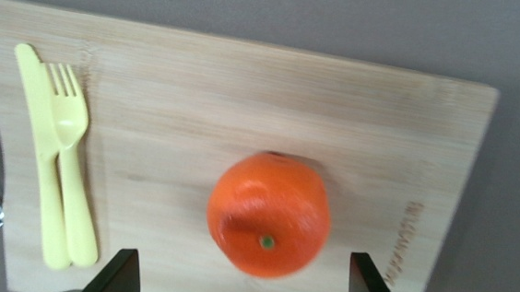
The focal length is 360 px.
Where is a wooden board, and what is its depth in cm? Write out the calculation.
Pixel: (246, 115)
Endpoints: (2, 148), (447, 229)
Span in the image = sqrt((447 - 2)^2 + (229 - 148)^2) = 452 px
True span ≈ 32.6 cm
Distance from the camera = focal length * true span / span in the image = 360 * 32.6 / 452 = 26.0 cm
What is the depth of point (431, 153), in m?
0.232
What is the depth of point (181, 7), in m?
0.231
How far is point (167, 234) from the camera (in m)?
0.270
